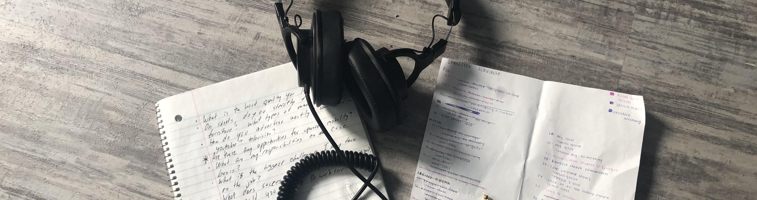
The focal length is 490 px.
Operator: Relative to the camera, is pixel (x=480, y=136) nearer than the headphone ear cup seen at (x=327, y=57)? Yes or no?
Robot: No.
Operator: Depth to pixel (x=667, y=13), please. (in millimetres) Tell me briefly.
Robot: Looks like 623 millimeters.
Operator: Can you tell how far pixel (x=137, y=55) is from the camera? (in millimetres) Tell me briefly.
Robot: 626 millimeters.
Operator: How far does the camera sit from pixel (x=601, y=128)? (in millimetres) Tell me briefly.
Robot: It's about 593 millimeters away.
